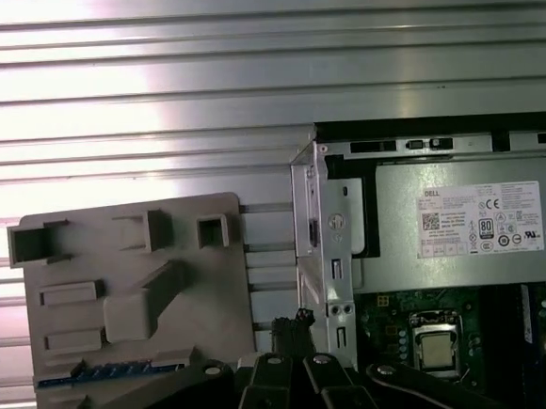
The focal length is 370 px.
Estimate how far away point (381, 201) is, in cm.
22.3
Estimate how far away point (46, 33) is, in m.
0.381
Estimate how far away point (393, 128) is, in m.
0.214
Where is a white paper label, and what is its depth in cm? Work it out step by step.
Location: (495, 218)
Edge pixels: (418, 223), (541, 215)
Apparent span = sqrt((541 - 418)^2 + (223 - 215)^2) = 123 px
True span: about 7.7 cm
Distance from the camera = focal length * true span / apparent span = 370 * 7.7 / 123 = 23.2 cm
